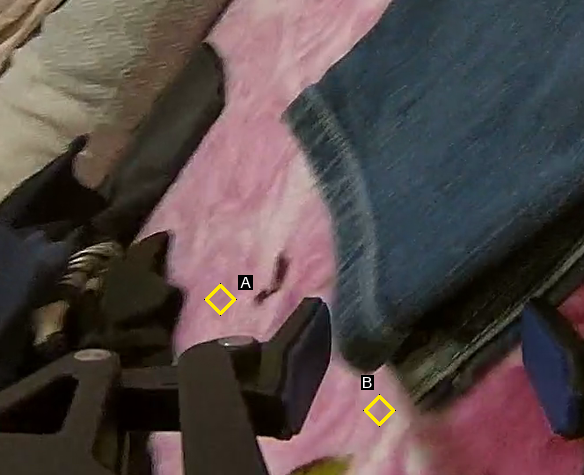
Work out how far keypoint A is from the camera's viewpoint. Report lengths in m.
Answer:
0.355 m
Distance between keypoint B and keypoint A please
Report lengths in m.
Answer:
0.168 m
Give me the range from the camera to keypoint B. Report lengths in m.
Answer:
0.203 m
